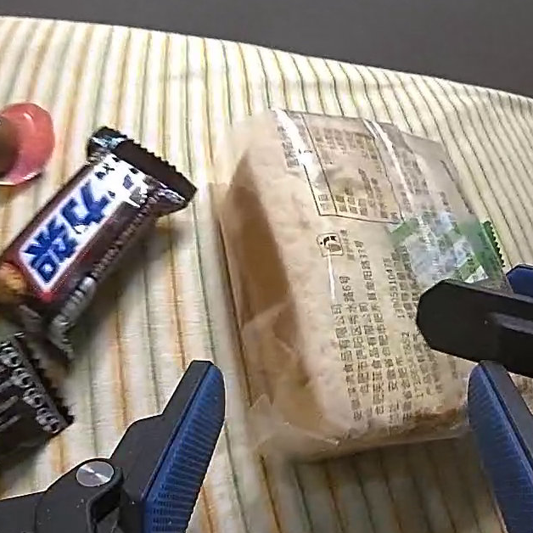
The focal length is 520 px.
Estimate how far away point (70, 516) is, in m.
0.063
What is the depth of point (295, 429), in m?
0.128
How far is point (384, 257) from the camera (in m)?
0.148
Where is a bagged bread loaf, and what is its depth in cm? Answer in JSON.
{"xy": [339, 214], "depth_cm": 14.7}
